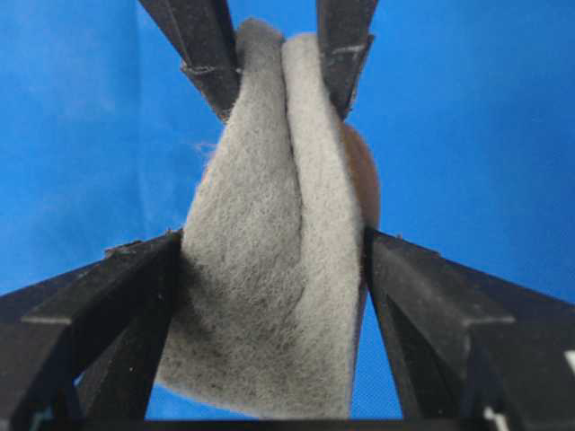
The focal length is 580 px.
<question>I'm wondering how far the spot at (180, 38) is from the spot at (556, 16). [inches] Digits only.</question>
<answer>11.0</answer>
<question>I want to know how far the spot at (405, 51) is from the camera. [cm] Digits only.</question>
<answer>34.2</answer>
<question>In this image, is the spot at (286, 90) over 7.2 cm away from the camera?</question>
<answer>Yep.</answer>
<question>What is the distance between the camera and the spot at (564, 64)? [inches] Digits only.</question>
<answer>12.9</answer>
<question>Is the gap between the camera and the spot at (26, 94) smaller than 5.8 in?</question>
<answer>Nope.</answer>
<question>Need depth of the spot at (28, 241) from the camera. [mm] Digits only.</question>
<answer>328</answer>
